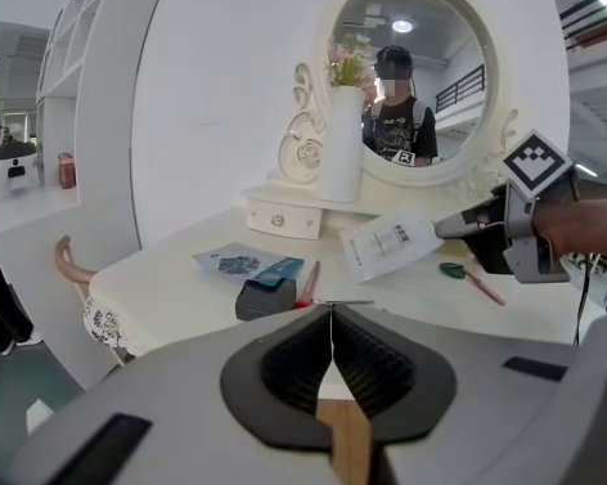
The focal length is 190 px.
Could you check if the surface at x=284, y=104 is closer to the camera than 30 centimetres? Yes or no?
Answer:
No.
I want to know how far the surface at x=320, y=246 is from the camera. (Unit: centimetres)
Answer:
About 40.5 centimetres.
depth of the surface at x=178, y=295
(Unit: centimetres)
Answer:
About 23.9 centimetres.
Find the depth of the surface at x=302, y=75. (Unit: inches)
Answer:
About 15.0 inches.
